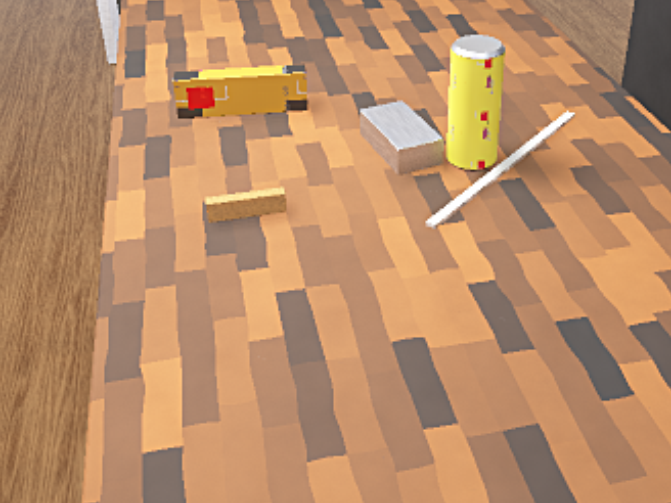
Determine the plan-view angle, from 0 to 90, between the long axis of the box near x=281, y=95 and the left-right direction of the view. 5°
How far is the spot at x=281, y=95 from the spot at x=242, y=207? 220 millimeters
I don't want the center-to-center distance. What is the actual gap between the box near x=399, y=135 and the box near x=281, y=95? 85 millimeters
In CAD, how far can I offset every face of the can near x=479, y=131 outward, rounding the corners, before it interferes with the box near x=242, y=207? 183 millimeters
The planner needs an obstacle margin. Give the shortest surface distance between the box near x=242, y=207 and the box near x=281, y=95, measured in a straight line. 198 millimeters
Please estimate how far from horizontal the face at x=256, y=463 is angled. 0°
